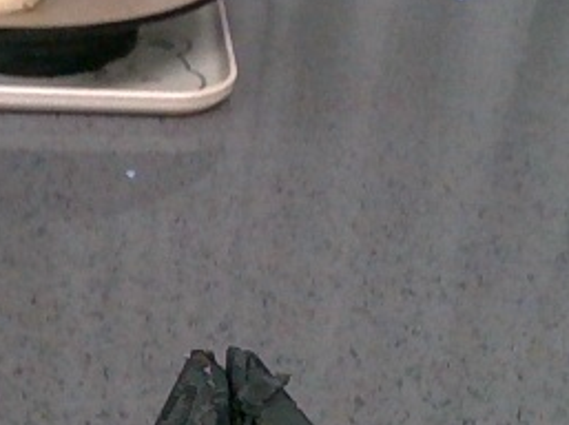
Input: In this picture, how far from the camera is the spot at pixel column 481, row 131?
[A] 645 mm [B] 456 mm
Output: [B] 456 mm
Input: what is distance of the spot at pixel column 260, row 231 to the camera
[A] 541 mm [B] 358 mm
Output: [B] 358 mm
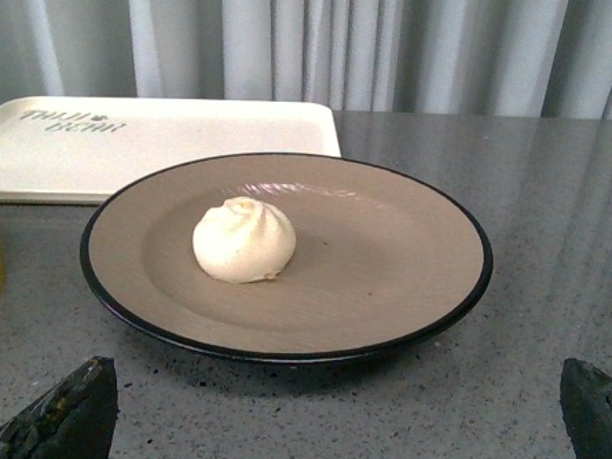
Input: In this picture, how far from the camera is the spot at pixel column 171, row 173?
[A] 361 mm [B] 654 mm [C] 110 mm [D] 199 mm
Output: [A] 361 mm
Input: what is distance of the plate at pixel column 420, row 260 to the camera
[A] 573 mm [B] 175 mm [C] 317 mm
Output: [C] 317 mm
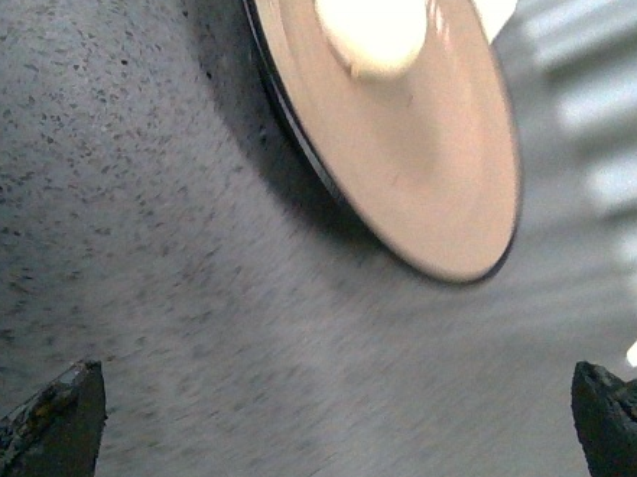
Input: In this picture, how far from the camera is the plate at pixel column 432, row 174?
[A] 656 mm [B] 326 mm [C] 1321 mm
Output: [B] 326 mm
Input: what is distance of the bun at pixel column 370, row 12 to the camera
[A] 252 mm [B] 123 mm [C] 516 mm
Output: [A] 252 mm
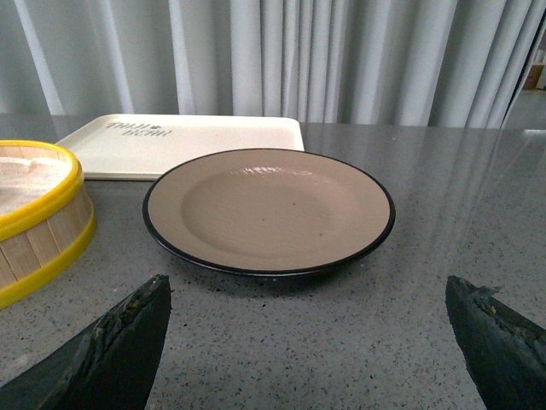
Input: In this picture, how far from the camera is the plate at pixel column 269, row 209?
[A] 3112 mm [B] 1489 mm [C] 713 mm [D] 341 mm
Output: [D] 341 mm
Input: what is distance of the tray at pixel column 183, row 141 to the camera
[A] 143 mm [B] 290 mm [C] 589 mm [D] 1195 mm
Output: [C] 589 mm
